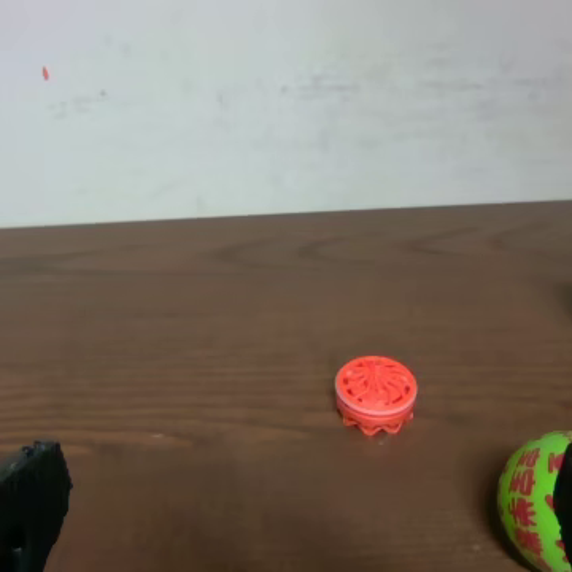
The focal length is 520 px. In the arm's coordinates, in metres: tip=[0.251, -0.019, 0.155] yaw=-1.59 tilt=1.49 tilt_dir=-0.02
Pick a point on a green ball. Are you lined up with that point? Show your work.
Green ball: at (529, 474)
Spot straight below the gripper: below the image
Error right in the image ≈ 0.101 m
Error up in the image ≈ 0.093 m
Image right, in the arm's axes = (cos(yaw), sin(yaw)) = (cos(-1.59), sin(-1.59)) = (-0.019, -1.000)
Image up, in the arm's axes = (-sin(yaw), cos(yaw)) = (1.000, -0.019)
Move = error right * image right + error up * image up = 0.101 * (-0.019, -1.000) + 0.093 * (1.000, -0.019) = (0.091, -0.103) m
New position = tip + move = (0.251, -0.019) + (0.091, -0.103) = (0.342, -0.122) m
Distance to move = sqrt(0.091^2 + (-0.103)^2) = 0.137 m
Lined up (within 0.02 m)? 0.137 >= 0.02, so no
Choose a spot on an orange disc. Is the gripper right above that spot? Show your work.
Orange disc: at (374, 382)
Spot straight below the gripper: below the image
Error right in the image ≈ 0.044 m
Error up in the image ≈ 0.192 m
Image right, in the arm's axes = (cos(yaw), sin(yaw)) = (cos(-1.59), sin(-1.59)) = (-0.019, -1.000)
Image up, in the arm's axes = (-sin(yaw), cos(yaw)) = (1.000, -0.019)
Move = error right * image right + error up * image up = 0.044 * (-0.019, -1.000) + 0.192 * (1.000, -0.019) = (0.191, -0.048) m
New position = tip + move = (0.251, -0.019) + (0.191, -0.048) = (0.442, -0.067) m
Distance to move = sqrt(0.191^2 + (-0.048)^2) = 0.197 m
Lined up (within 0.02 m)? 0.197 >= 0.02, so no
